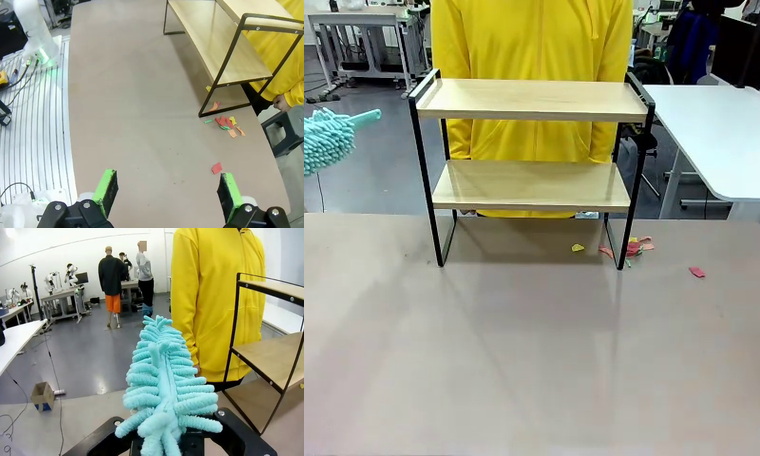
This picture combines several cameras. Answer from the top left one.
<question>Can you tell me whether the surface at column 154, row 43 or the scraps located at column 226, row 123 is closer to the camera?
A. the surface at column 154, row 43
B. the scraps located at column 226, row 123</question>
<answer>B</answer>
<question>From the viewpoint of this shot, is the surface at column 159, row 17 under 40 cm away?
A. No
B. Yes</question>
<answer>A</answer>
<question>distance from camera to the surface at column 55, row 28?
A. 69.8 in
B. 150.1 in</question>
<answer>A</answer>
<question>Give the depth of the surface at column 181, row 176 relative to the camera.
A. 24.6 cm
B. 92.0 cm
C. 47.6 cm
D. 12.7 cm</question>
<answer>C</answer>
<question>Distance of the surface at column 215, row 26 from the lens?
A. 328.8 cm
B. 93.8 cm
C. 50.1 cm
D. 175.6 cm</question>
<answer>C</answer>
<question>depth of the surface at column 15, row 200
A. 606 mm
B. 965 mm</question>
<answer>A</answer>
